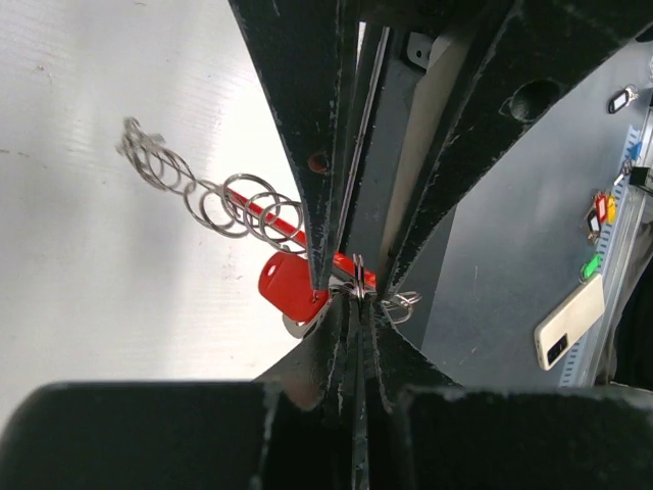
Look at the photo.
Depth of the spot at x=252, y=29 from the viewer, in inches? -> Approx. 2.9 inches
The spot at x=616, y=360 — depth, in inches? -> Approx. 36.0 inches
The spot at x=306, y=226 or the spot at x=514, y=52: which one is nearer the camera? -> The spot at x=514, y=52
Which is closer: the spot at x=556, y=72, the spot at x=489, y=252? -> The spot at x=556, y=72
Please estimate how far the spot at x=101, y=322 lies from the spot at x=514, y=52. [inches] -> Approx. 12.8 inches
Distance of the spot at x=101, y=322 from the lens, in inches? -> Approx. 12.7 inches
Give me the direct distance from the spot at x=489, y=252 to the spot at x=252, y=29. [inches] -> Approx. 19.4 inches
